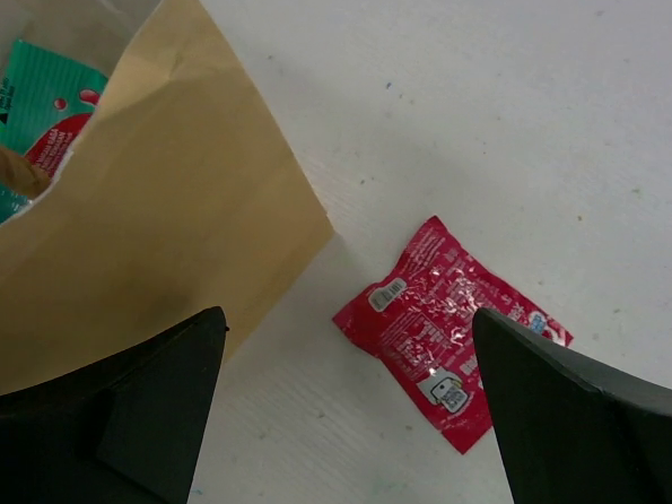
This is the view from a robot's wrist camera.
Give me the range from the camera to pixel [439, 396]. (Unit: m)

0.24 metres.

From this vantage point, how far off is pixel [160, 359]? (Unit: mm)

101 millimetres.

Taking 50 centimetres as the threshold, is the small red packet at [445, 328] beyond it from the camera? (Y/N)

N.

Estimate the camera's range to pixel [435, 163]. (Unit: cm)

26 centimetres.

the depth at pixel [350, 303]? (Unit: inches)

10 inches.

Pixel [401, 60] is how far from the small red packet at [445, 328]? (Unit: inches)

7 inches.

